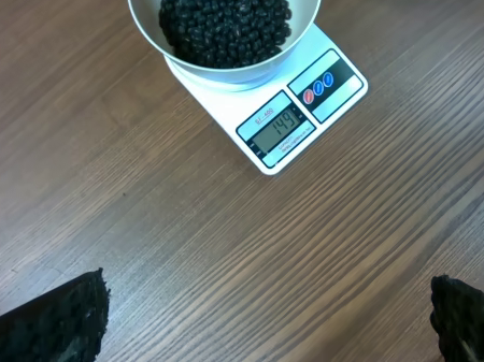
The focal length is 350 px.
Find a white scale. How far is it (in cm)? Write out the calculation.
Position in the image: (278, 115)
Opposite edges: (218, 122), (320, 30)
Size in the image = sqrt((320 - 218)^2 + (122 - 30)^2) = 137 px
Real size: about 15.0 cm
Distance from the camera = focal length * real size / size in the image = 350 * 15.0 / 137 = 38.3 cm
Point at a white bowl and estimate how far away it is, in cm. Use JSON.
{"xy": [145, 0], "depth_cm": 31.4}
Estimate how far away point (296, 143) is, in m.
0.364
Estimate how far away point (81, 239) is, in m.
0.357
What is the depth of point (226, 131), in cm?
35.9
